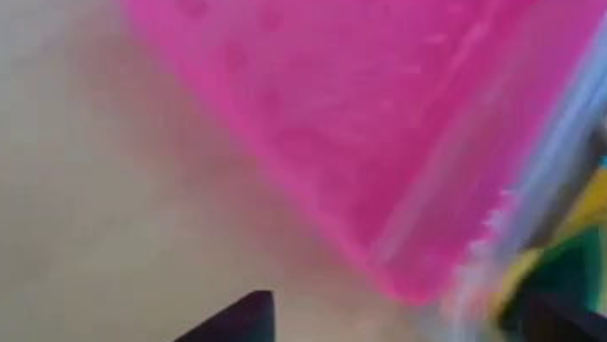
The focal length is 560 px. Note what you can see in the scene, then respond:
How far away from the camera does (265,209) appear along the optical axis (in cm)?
17.4

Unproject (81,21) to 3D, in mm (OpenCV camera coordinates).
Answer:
(-56, -38, 149)

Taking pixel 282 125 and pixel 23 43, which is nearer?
pixel 23 43

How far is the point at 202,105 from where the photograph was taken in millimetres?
165

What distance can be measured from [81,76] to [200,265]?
6.0cm

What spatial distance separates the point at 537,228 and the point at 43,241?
185 mm

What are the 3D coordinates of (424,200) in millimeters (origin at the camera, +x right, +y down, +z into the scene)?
(45, 11, 200)

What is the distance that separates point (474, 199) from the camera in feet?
0.633

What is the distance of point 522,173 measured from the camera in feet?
0.638

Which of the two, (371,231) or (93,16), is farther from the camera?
(371,231)

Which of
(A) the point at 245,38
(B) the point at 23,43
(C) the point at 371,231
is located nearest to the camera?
(B) the point at 23,43

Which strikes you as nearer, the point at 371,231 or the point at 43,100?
the point at 43,100

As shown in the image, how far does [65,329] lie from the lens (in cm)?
14.4

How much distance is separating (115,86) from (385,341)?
0.124 meters

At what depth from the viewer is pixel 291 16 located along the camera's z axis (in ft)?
0.564

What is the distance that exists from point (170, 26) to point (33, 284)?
0.075 meters

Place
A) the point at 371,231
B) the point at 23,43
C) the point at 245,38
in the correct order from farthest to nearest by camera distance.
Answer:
the point at 371,231
the point at 245,38
the point at 23,43

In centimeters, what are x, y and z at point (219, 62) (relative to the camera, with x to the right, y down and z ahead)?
(-2.3, -3.0, 16.0)

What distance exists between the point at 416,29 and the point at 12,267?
0.484 feet

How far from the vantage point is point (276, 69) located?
0.170 meters

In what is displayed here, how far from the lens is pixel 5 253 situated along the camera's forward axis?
0.138 m

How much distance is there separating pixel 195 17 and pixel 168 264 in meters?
0.068

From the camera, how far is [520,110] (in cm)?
21.3
